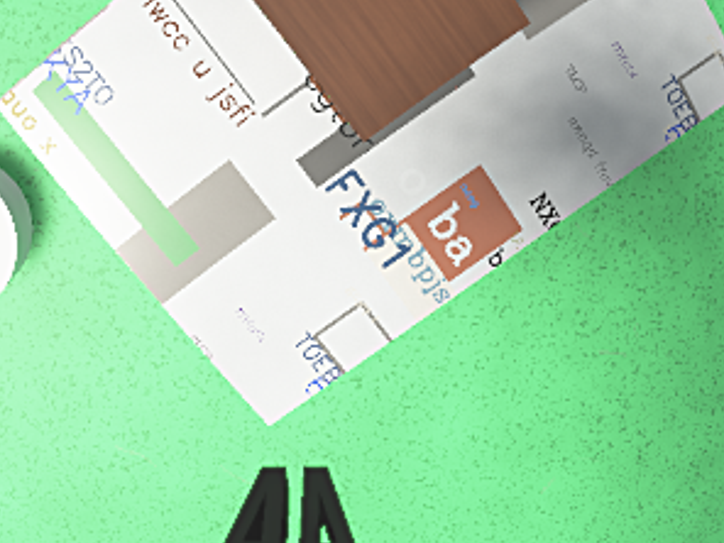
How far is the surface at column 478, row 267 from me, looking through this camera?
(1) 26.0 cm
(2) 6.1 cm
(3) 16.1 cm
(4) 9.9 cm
(1)
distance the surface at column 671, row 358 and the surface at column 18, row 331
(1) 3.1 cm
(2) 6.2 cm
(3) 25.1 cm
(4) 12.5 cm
(3)
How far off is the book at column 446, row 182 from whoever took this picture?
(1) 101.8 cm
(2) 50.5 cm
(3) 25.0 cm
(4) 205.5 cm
(3)
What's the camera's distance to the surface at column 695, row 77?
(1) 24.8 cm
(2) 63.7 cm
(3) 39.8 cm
(1)
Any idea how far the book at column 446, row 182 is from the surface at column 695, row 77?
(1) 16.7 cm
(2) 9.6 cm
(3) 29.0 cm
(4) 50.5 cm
(2)
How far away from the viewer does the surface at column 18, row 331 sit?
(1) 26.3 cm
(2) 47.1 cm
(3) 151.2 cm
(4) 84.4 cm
(1)
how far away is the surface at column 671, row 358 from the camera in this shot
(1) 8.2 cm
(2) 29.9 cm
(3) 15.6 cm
(2)
